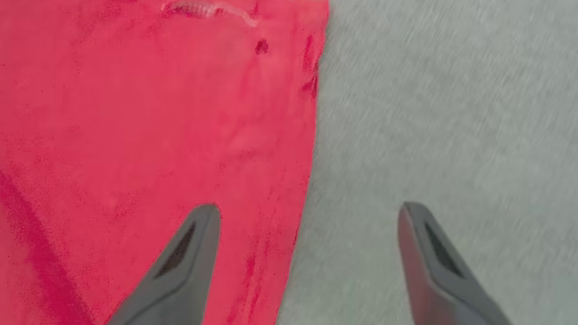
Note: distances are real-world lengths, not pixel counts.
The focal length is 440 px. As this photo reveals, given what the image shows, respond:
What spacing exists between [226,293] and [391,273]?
0.265 ft

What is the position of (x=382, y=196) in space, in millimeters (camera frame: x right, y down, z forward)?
(48, 18, 228)

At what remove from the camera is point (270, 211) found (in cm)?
21.9

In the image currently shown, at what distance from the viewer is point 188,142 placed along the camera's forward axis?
0.223 metres

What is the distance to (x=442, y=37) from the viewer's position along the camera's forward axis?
0.829 ft

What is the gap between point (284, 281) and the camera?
0.697 feet

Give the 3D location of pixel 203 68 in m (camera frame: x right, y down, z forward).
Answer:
(-0.045, -0.049, 0.229)

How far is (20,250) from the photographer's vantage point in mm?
197

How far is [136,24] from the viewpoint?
0.756 ft

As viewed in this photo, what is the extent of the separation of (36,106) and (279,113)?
4.70 inches

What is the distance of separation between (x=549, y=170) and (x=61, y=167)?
0.824 feet

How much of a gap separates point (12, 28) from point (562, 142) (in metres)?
0.298

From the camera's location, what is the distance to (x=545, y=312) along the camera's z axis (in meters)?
0.221

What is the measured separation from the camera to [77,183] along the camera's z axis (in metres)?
0.212

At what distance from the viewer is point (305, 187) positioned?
0.223m

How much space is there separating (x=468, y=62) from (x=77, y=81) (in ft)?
0.696

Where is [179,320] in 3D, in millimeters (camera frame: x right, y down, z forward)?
(-21, 30, 85)

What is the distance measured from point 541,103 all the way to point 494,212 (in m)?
0.072
